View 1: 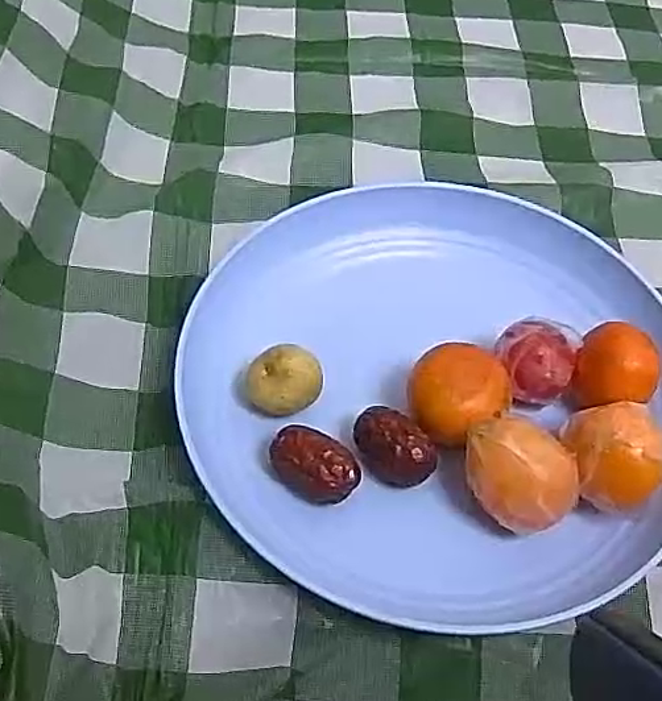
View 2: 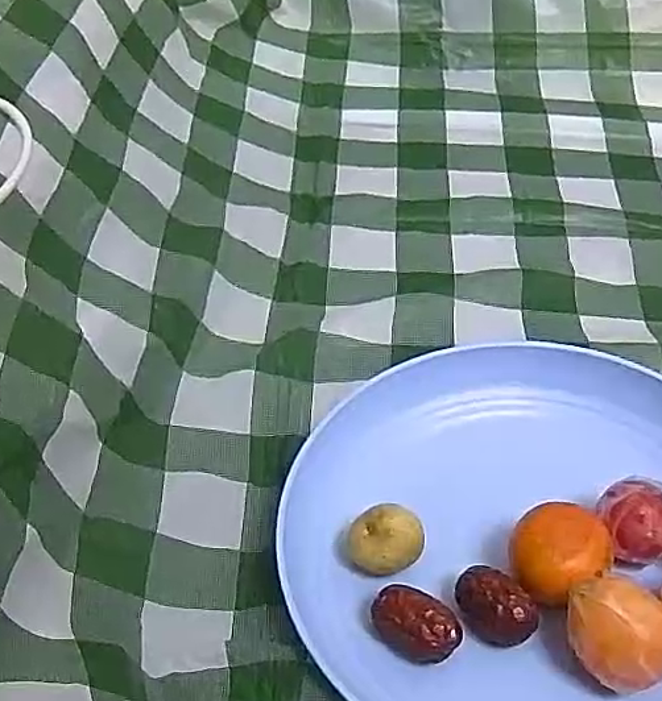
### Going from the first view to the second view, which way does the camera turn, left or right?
left

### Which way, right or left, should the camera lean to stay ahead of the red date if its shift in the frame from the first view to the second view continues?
right

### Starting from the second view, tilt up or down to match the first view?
down

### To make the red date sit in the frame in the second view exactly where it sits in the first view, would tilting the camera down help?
yes

